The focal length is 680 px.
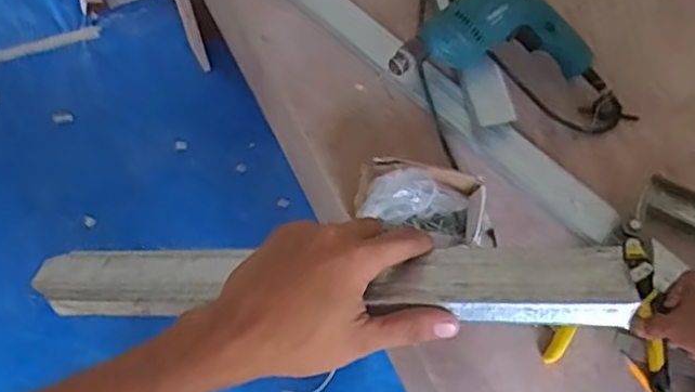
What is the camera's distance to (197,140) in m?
1.780

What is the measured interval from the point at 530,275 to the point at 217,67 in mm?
1512

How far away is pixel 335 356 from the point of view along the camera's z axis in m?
0.390

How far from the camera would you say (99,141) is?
1816 mm

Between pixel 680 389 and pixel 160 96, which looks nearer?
pixel 680 389

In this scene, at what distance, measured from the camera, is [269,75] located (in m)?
1.025

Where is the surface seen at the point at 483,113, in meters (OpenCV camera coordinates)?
(0.171, -0.104, 0.872)

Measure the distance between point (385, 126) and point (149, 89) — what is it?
3.693 ft

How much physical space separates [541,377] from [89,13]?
1582mm

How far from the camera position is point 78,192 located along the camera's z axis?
1.771 metres

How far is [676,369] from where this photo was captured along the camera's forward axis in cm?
78.4

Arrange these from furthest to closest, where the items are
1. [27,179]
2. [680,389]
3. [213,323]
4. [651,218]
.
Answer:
[27,179] > [651,218] > [680,389] > [213,323]

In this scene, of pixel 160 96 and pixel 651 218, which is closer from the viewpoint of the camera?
pixel 651 218

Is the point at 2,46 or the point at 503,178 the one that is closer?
the point at 503,178

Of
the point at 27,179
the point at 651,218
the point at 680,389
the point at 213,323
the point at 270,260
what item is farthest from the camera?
the point at 27,179

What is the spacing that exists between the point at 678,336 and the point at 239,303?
524mm

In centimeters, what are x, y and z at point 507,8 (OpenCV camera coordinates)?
(20.1, -23.7, 87.7)

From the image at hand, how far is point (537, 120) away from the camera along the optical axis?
90.2cm

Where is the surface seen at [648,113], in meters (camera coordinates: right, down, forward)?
(0.403, -0.110, 0.930)

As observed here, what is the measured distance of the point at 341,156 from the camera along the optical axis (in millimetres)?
883

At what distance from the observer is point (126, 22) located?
187.6 centimetres

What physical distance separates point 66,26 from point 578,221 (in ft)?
5.142

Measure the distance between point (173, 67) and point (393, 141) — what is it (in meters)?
1.121
